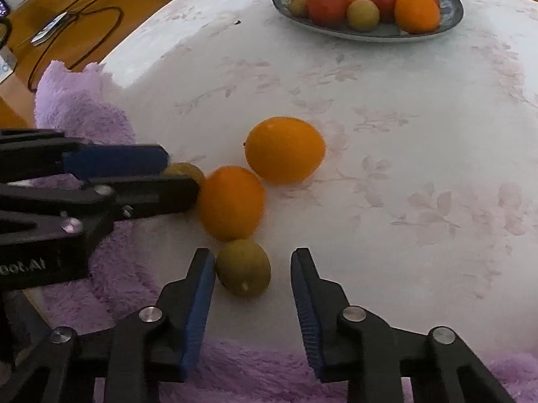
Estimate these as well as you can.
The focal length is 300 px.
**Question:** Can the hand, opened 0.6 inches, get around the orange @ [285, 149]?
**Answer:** No

